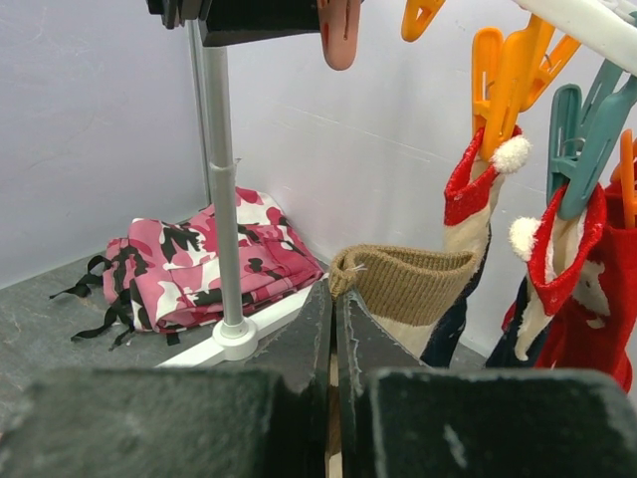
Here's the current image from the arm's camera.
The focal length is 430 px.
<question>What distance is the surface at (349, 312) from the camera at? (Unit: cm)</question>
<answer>10.9 centimetres</answer>
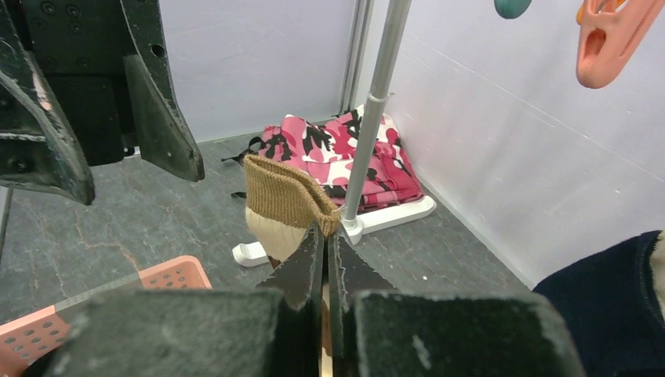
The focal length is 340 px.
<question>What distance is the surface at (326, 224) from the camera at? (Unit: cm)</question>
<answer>12.8 centimetres</answer>
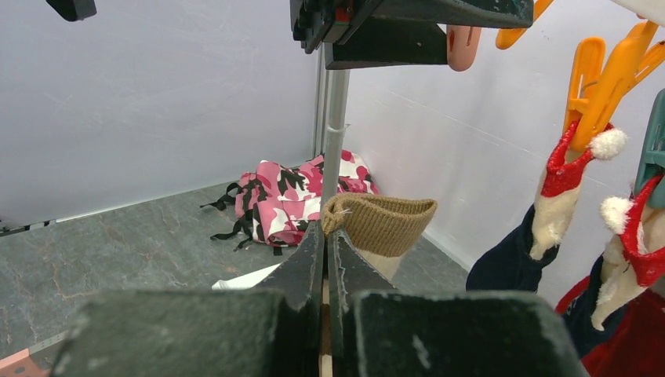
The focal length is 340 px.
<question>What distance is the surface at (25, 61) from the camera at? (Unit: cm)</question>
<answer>56.6 centimetres</answer>
